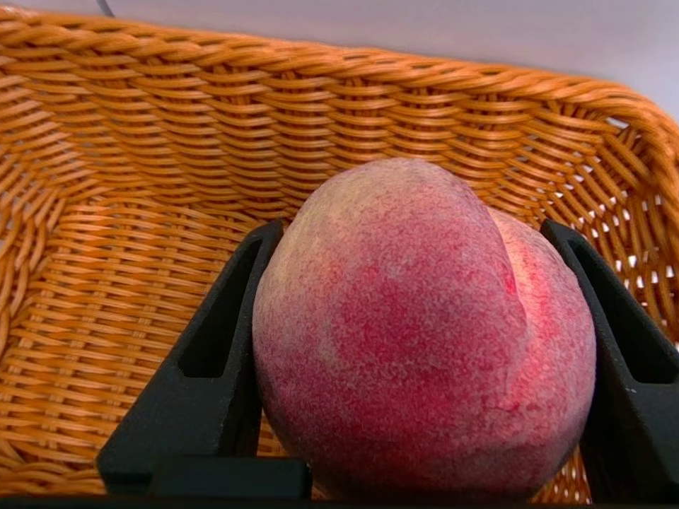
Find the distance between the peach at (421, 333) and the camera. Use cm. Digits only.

7.1

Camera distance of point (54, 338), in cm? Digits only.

20.5

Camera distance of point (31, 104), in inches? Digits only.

7.6

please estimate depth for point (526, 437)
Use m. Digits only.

0.071

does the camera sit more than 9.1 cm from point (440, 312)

no

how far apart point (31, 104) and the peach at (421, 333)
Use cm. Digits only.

19.8

